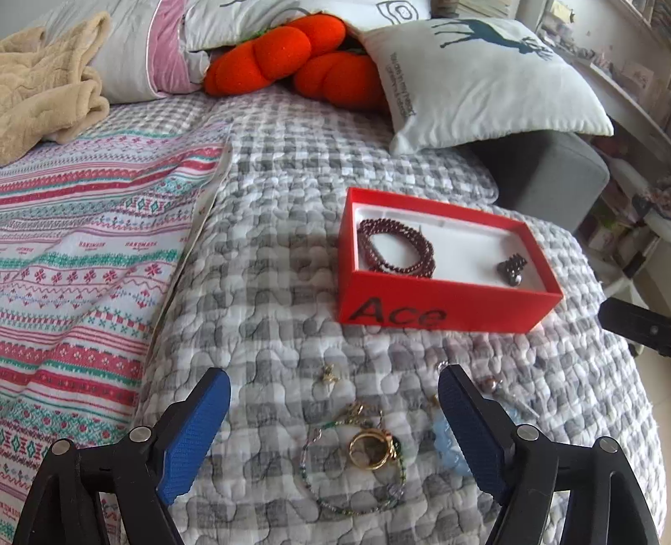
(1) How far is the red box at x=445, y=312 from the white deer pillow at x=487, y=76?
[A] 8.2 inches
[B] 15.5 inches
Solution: [B] 15.5 inches
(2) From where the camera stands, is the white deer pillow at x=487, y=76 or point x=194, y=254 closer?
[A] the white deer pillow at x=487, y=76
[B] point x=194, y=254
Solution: [B] point x=194, y=254
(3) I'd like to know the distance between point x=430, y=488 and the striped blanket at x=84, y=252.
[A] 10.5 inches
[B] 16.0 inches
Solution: [B] 16.0 inches
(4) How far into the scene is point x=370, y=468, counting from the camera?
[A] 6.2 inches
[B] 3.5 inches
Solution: [A] 6.2 inches
